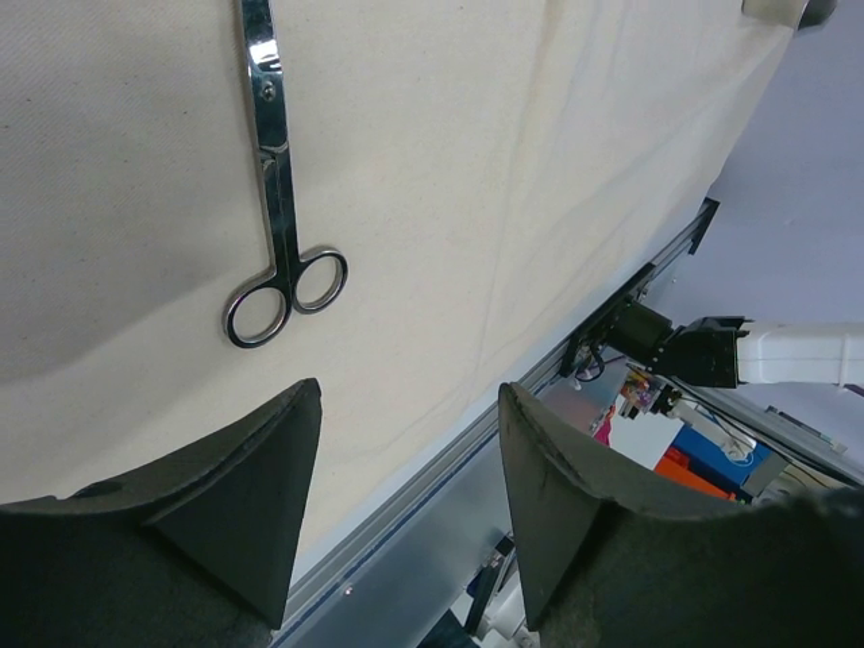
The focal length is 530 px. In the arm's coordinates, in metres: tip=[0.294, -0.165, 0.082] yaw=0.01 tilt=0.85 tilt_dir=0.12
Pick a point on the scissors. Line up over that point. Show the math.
Scissors: pixel (289, 263)
Where the gripper would land: (270, 285)
Gap right in the picture ≈ 0.009 m
Gap up in the picture ≈ 0.004 m
Picture right, in the arm's axes = (cos(yaw), sin(yaw)) = (cos(0.01), sin(0.01)) = (1.000, 0.010)
Picture up, in the arm's axes = (-sin(yaw), cos(yaw)) = (-0.010, 1.000)
Move = gap right · picture right + gap up · picture up = 0.009 · (1.000, 0.010) + 0.004 · (-0.010, 1.000) = (0.009, 0.004) m
Target = tip + move = (0.294, -0.165) + (0.009, 0.004) = (0.303, -0.161) m
Length of the move = √(0.009² + 0.004²) = 0.010 m
Lined up before moving (within 0.02 m)? 0.010 < 0.02, so yes
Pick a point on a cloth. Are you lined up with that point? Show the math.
Cloth: pixel (496, 151)
Where the gripper would land: (270, 285)
Gap right in the picture ≈ 0.128 m
Gap up in the picture ≈ -0.001 m
Picture right, in the arm's axes = (cos(yaw), sin(yaw)) = (cos(0.01), sin(0.01)) = (1.000, 0.010)
Picture up, in the arm's axes = (-sin(yaw), cos(yaw)) = (-0.010, 1.000)
Move = gap right · picture right + gap up · picture up = 0.128 · (1.000, 0.010) + (-0.001) · (-0.010, 1.000) = (0.128, 0.000) m
Target = tip + move = (0.294, -0.165) + (0.128, 0.000) = (0.422, -0.165) m
Length of the move = √(0.128² + 0.000²) = 0.128 m
Lined up (within 0.02 m)? 0.128 ≥ 0.02, so no
